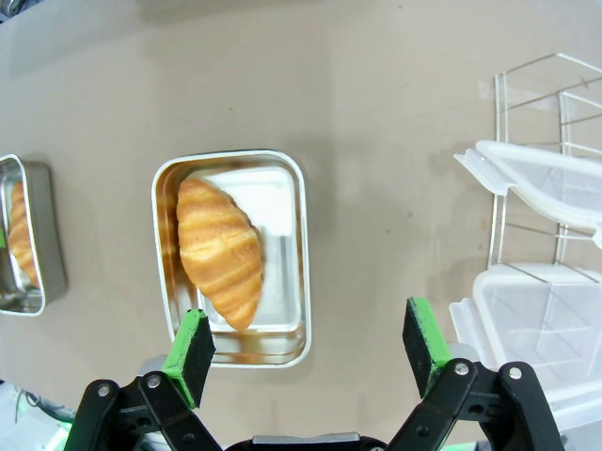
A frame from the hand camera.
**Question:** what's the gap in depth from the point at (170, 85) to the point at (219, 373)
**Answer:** The point at (219, 373) sits 4.8cm further back.

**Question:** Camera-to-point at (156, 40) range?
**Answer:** I'd estimate 29.5cm.

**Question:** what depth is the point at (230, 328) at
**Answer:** Looks like 33.8cm.

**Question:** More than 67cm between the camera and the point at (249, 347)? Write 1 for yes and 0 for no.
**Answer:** 0

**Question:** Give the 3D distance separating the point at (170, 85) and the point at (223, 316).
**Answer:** Looks like 23.2cm.

